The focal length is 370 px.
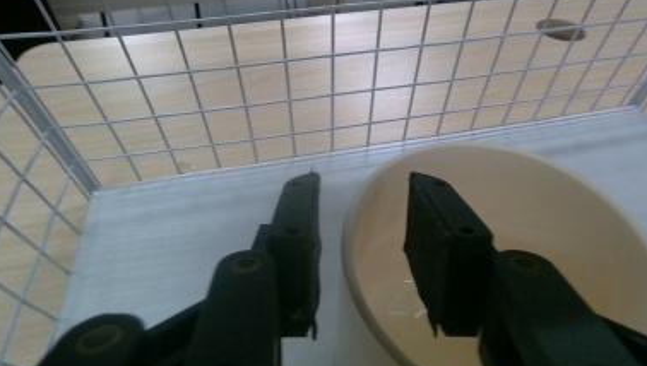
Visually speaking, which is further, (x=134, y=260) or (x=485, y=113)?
(x=485, y=113)

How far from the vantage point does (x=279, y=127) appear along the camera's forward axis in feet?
0.945

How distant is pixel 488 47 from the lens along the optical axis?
368mm

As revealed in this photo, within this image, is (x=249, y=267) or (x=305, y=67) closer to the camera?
(x=249, y=267)

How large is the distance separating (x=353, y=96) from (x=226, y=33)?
179mm

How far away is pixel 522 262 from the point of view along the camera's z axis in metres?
0.067

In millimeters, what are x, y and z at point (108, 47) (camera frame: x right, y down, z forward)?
(-220, -140, 381)

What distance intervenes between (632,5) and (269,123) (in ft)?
1.478

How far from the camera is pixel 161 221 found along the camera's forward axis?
21.5cm

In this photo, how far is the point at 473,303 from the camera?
0.237ft

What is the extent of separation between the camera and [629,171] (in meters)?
0.232

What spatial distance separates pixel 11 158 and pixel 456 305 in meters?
0.331

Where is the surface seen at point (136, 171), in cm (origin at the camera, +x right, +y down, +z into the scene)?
(-11.8, -0.7, 23.5)

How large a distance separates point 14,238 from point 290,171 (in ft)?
0.565

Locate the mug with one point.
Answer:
[555, 219]

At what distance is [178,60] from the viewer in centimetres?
36.2

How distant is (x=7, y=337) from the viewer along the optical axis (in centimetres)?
15.0

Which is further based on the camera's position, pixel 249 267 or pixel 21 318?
pixel 21 318
